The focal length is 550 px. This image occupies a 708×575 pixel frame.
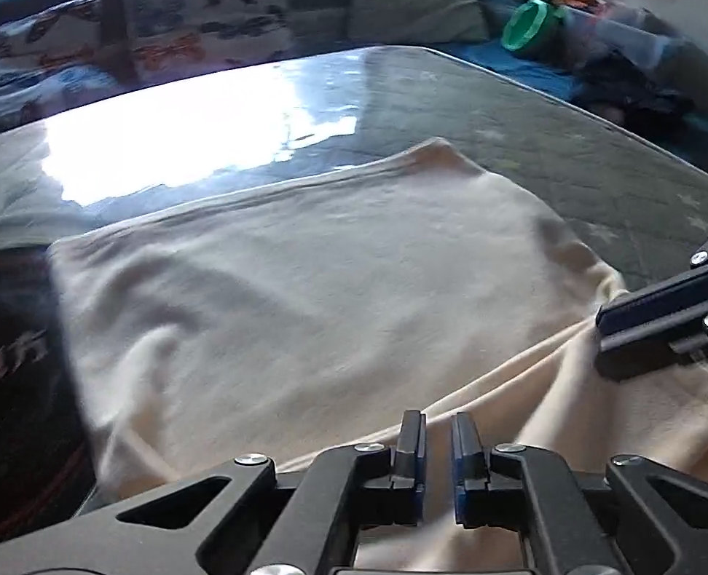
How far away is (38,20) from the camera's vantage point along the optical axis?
1.36 meters

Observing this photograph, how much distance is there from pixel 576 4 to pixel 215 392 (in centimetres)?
220.7

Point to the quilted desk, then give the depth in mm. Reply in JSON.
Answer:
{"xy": [580, 131], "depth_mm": 498}

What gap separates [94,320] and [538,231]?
0.25 metres

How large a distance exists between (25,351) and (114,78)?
5.354ft

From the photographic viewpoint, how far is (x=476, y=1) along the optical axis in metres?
2.09

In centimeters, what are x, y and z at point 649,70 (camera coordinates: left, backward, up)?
(-102.6, -161.3, 79.0)

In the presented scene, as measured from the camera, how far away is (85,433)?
212 mm

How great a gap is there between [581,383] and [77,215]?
329mm

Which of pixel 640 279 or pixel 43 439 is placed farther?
pixel 640 279

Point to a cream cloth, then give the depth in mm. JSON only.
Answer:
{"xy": [317, 284], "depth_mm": 278}

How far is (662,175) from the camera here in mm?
432

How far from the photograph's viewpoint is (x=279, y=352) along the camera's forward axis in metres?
0.24

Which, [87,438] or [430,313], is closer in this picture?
[87,438]

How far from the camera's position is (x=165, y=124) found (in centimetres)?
46.6

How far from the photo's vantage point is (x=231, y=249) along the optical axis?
0.30 meters

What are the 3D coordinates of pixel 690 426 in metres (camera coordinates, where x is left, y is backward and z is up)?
(-0.139, -0.190, -0.059)

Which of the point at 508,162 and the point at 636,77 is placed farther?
the point at 636,77

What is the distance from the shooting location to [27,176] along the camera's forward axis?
389 mm
